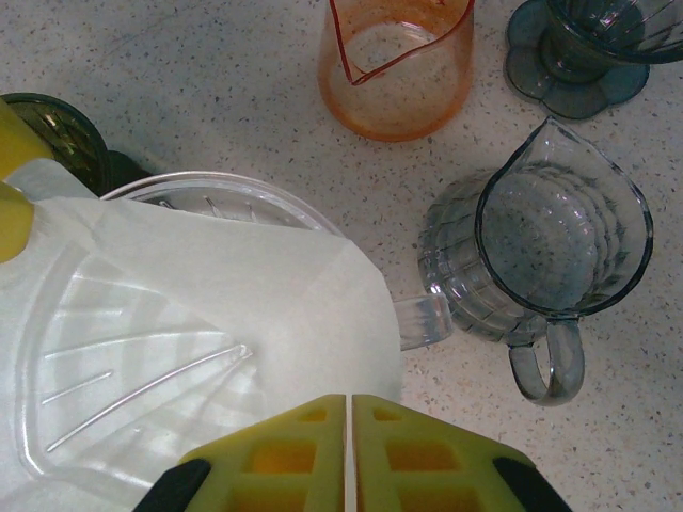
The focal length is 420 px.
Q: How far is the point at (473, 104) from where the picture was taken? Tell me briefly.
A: Close to 289 mm.
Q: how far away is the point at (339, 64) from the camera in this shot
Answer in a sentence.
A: The depth is 298 mm.
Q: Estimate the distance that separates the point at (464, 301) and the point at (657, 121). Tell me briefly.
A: approx 194 mm
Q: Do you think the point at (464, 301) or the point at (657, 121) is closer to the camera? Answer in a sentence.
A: The point at (464, 301) is closer.
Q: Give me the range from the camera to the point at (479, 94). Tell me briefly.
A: Roughly 289 mm.
